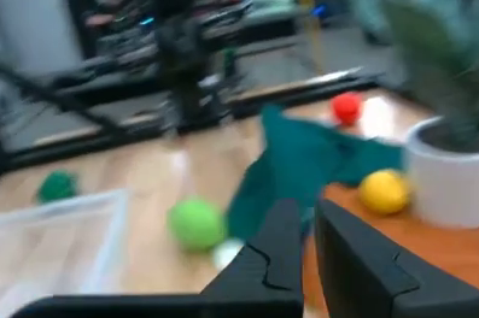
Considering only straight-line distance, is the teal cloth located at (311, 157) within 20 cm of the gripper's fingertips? No.
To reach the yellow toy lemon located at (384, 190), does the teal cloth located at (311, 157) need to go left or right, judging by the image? Right.
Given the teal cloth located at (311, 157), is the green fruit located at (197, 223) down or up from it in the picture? Down.
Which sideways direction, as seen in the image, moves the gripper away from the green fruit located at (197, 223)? Right.
